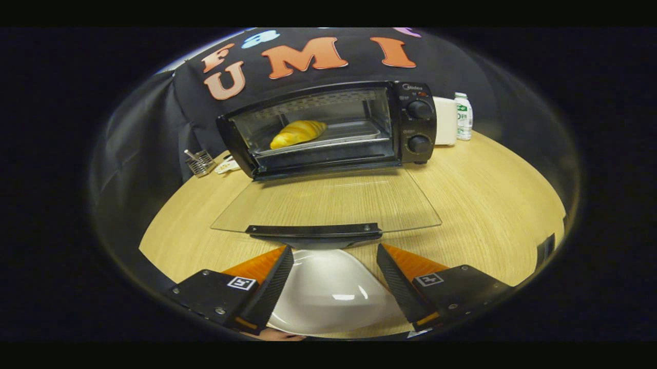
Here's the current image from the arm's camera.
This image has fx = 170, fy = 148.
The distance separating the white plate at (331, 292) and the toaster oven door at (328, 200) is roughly 165mm.
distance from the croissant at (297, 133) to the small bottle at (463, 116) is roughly 446mm
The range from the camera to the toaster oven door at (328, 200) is 272mm.
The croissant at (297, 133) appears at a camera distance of 299mm.
